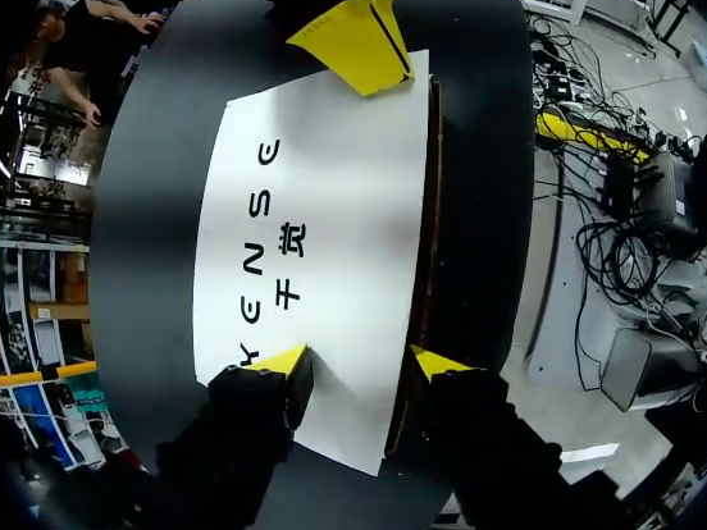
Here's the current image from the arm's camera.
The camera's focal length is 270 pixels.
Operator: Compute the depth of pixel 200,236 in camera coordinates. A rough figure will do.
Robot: 6 inches
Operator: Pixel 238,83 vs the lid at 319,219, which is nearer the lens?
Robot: the lid at 319,219
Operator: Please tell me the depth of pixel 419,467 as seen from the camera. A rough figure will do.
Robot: 6 inches
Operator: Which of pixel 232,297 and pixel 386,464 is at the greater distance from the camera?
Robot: pixel 386,464
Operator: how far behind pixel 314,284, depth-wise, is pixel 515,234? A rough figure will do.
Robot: 1 inch
